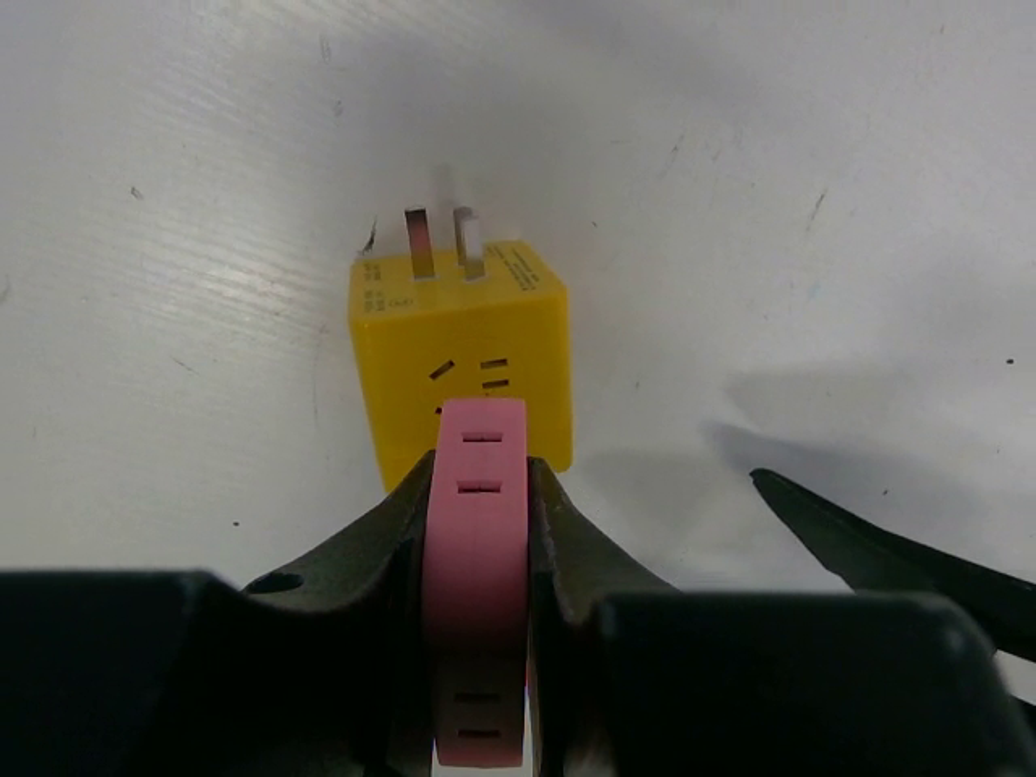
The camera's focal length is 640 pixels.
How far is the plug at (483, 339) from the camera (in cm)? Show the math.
Actual span ≈ 5.6 cm
Edges: (356, 354), (566, 330)
Apparent span = √((566 − 356)² + (354 − 330)²) = 211 px
Depth = focal length × actual span ÷ apparent span = 640 × 5.6 ÷ 211 = 17.0 cm
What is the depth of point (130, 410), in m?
0.216
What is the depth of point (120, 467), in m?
0.225
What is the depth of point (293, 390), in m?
0.226
